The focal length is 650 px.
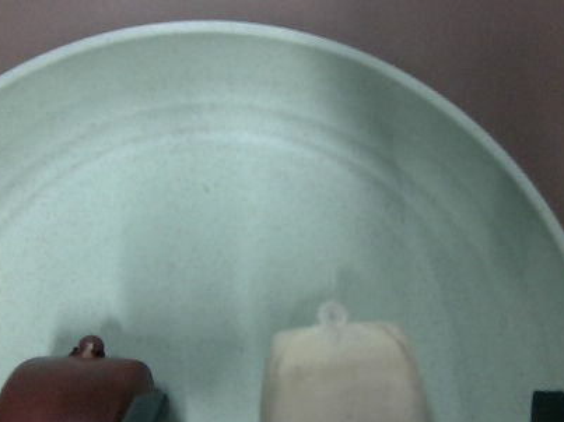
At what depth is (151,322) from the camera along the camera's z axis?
0.181 m

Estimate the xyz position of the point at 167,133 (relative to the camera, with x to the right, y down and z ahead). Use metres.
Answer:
(-0.033, -0.022, 0.184)

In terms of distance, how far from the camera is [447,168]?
0.173 metres

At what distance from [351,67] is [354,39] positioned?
0.088ft

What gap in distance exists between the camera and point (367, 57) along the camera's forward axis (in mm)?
166

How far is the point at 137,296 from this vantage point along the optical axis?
182 mm

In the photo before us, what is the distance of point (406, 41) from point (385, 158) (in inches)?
1.54

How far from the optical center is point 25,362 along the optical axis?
0.528 ft

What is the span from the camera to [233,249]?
0.600ft

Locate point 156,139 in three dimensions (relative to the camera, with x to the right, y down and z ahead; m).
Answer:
(-0.036, -0.021, 0.184)

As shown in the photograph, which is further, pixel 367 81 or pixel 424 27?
pixel 424 27

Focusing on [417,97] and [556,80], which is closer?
[417,97]

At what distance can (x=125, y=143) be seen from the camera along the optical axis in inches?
7.24

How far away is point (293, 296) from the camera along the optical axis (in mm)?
181

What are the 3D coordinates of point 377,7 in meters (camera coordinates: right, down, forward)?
(0.029, -0.062, 0.192)

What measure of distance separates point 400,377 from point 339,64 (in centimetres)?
8.5

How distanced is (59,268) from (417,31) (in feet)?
0.409

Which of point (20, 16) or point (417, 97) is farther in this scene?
point (20, 16)

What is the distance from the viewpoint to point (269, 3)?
0.193m

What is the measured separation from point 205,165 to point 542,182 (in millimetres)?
97

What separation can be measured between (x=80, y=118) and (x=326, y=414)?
10.4cm
